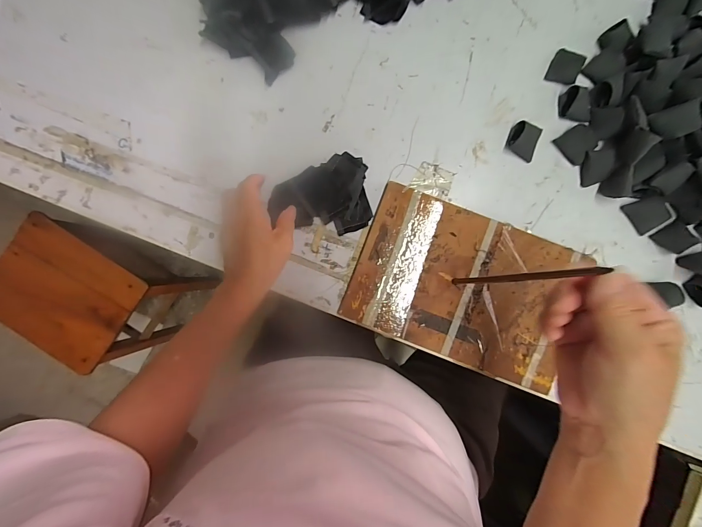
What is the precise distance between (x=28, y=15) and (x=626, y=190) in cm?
78.5

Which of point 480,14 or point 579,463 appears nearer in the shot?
point 579,463

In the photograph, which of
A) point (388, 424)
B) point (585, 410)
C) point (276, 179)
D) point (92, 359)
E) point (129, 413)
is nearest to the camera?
point (585, 410)

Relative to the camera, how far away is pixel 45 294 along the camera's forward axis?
70.9 cm

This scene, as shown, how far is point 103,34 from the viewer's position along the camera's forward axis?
1.348 ft

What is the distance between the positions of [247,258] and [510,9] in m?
0.461

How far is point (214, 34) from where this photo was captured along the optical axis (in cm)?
39.5

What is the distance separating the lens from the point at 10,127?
40.7cm

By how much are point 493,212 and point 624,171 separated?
0.149 metres

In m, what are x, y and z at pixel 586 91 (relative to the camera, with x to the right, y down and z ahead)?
(0.290, -0.212, 0.386)

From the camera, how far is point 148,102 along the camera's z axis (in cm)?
40.7

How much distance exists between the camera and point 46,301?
70.8cm

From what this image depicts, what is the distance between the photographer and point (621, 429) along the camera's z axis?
194 millimetres

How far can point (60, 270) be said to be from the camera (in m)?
0.704

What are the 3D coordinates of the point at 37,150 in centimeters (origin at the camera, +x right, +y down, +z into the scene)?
(-40.5, -14.6, 40.6)

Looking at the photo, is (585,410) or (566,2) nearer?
(585,410)

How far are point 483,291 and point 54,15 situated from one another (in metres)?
0.658

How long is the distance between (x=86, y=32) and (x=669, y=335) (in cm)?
67.8

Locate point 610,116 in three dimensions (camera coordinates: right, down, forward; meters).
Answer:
(0.319, -0.181, 0.387)

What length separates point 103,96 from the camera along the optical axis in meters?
0.405

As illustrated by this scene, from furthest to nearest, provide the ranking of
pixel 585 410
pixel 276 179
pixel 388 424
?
pixel 276 179, pixel 388 424, pixel 585 410

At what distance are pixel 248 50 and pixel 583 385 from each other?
48.8cm

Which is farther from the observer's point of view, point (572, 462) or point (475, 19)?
point (475, 19)
